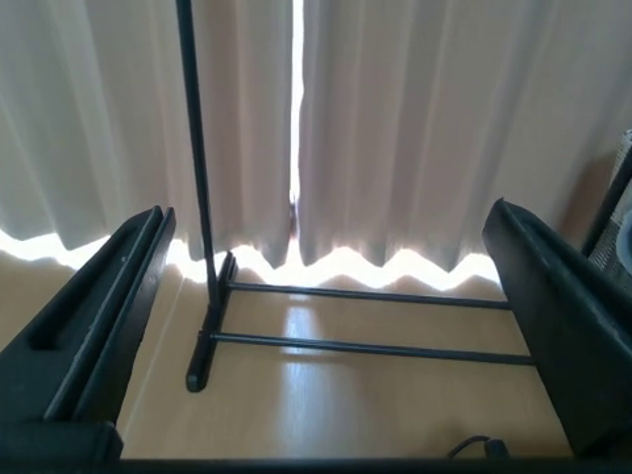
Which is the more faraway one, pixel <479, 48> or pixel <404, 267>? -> pixel <404, 267>
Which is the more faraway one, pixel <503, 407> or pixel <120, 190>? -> pixel <120, 190>
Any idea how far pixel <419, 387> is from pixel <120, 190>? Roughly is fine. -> 812 millimeters
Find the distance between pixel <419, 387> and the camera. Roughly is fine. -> 879 millimeters
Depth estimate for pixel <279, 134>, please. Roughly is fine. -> 923 millimeters
